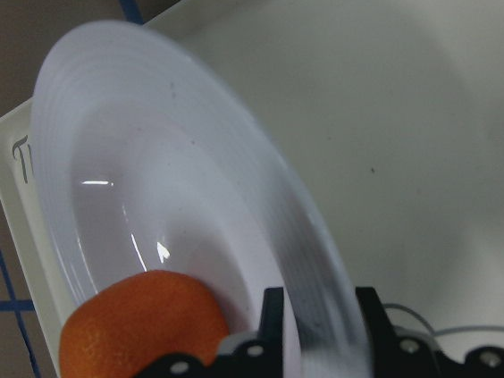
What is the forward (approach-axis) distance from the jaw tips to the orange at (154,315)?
20 millimetres.

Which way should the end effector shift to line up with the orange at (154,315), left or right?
Left.

